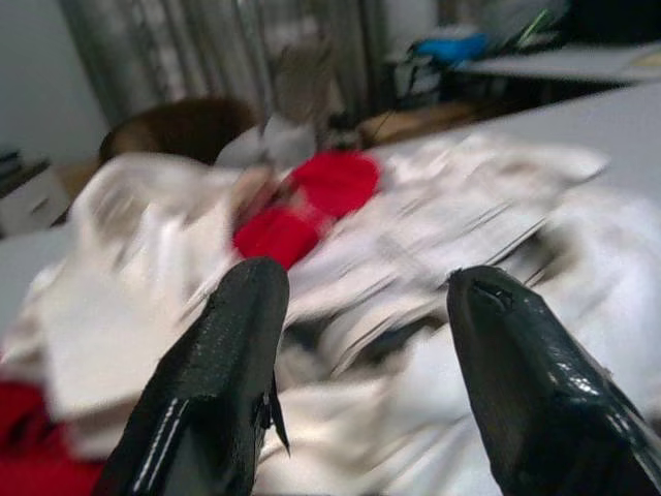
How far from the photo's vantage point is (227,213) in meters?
0.282

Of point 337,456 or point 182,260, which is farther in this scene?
point 182,260

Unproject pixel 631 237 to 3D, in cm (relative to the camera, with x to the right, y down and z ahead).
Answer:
(16.4, -0.8, 22.9)

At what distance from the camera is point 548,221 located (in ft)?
0.828

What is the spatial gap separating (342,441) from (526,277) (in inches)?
6.00

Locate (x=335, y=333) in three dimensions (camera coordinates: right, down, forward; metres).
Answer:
(0.001, 0.040, 0.208)

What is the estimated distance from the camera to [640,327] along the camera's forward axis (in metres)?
0.191

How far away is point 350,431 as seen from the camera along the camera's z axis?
0.160 metres

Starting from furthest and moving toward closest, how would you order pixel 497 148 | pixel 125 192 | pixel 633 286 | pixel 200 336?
pixel 497 148 > pixel 125 192 > pixel 633 286 > pixel 200 336

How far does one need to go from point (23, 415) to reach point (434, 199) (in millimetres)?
269

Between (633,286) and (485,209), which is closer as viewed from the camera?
(633,286)

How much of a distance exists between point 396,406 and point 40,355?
142mm

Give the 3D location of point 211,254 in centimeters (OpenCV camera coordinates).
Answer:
(-6.9, 0.2, 23.9)

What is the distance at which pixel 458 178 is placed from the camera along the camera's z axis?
0.460m

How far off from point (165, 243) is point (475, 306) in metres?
0.205

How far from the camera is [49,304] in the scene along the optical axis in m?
0.183

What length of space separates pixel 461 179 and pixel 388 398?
1.119 feet

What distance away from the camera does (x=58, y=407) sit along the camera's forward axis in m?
0.138

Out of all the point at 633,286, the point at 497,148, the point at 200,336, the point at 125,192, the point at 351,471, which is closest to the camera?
the point at 200,336

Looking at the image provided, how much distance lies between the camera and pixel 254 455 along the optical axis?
77mm

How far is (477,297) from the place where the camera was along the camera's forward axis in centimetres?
8.5

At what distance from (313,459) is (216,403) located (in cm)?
11.3

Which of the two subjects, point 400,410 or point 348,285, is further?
point 348,285
